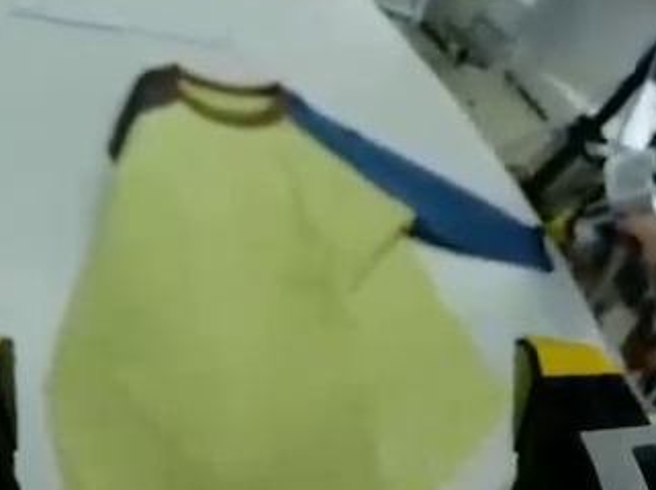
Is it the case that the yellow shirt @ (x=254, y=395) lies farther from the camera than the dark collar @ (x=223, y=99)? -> Nope
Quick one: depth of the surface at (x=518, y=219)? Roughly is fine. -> Approximately 61 cm.
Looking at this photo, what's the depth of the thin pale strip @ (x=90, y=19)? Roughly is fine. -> Roughly 37 cm from the viewpoint.
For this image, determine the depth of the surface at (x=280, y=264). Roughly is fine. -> Close to 32 cm.
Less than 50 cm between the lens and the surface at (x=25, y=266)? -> Yep
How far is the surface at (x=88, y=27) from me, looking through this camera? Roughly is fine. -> That's 37 cm.
